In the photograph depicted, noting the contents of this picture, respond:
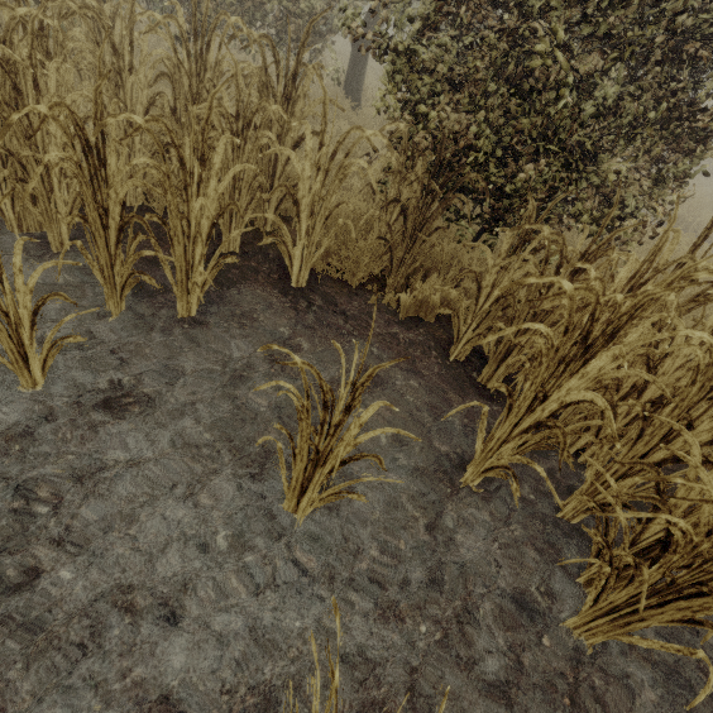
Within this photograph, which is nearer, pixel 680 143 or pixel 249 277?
pixel 249 277

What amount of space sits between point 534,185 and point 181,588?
3835 millimetres

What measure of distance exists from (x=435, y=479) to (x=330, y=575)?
0.96m

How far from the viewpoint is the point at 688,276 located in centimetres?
172

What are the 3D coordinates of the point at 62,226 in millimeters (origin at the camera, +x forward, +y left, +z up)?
(3189, 2408, 1062)

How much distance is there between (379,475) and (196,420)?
1228 millimetres

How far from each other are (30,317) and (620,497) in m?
3.27

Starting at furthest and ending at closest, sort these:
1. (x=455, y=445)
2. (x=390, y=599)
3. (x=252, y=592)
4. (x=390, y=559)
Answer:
1. (x=455, y=445)
2. (x=390, y=559)
3. (x=390, y=599)
4. (x=252, y=592)

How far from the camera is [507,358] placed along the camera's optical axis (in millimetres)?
3397

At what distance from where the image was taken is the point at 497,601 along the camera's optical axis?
2.29 meters

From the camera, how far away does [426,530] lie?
2468 millimetres

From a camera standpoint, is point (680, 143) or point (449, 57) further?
point (680, 143)

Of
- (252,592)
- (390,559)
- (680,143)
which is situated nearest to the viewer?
(252,592)

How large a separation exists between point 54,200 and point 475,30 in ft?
13.0

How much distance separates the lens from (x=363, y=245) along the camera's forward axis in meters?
3.86

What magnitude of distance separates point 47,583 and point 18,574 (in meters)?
0.13

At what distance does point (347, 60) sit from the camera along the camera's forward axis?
14913 millimetres

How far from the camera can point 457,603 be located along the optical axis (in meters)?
2.22

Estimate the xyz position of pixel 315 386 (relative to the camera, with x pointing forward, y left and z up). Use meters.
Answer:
(3.04, 0.32, -0.22)

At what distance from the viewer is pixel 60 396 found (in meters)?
2.38

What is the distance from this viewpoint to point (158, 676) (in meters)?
1.66

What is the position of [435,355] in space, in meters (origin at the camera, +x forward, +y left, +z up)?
(3.73, -0.71, 0.01)

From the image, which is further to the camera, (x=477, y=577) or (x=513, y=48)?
(x=513, y=48)
